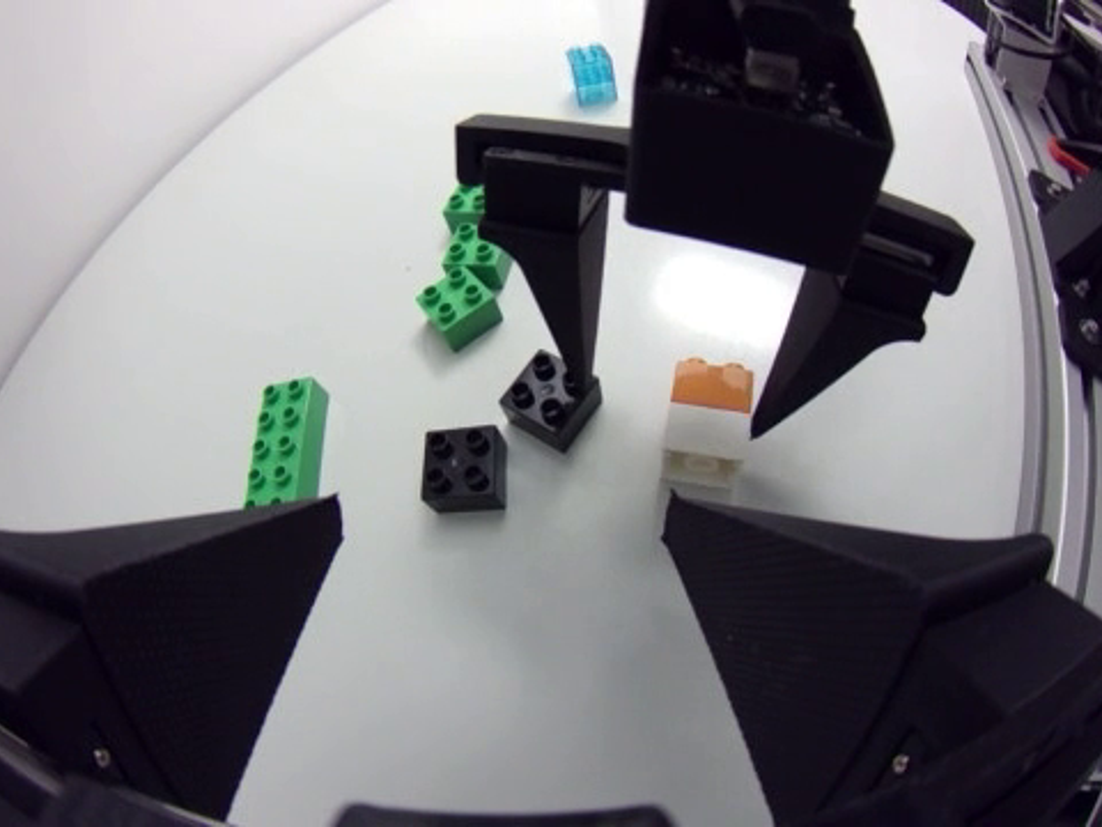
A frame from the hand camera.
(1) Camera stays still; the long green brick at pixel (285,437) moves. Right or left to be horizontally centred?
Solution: Right
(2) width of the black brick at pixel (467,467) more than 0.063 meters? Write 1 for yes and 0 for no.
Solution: 0
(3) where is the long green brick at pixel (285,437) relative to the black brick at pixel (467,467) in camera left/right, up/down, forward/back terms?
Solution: Left: 0.091 meters, then up: 0.006 meters, then forward: 0.032 meters
